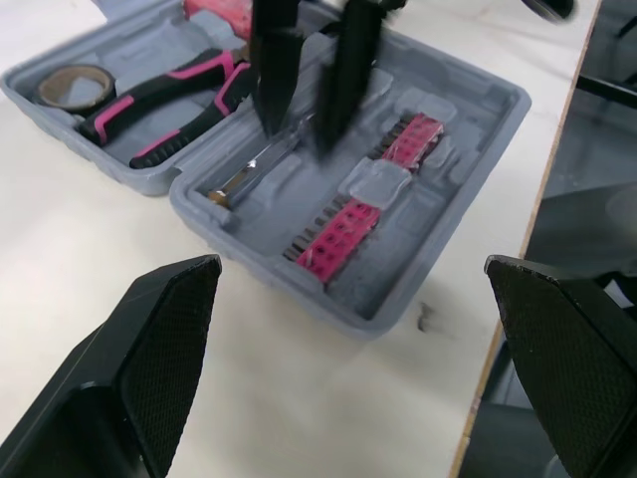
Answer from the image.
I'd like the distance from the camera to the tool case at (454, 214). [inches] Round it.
8 inches

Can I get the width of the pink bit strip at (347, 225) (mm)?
17 millimeters

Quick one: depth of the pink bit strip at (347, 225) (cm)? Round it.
18 centimeters

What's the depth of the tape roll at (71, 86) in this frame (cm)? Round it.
23 centimeters

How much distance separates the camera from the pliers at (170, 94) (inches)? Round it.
9 inches

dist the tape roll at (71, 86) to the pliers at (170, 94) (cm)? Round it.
6 centimeters

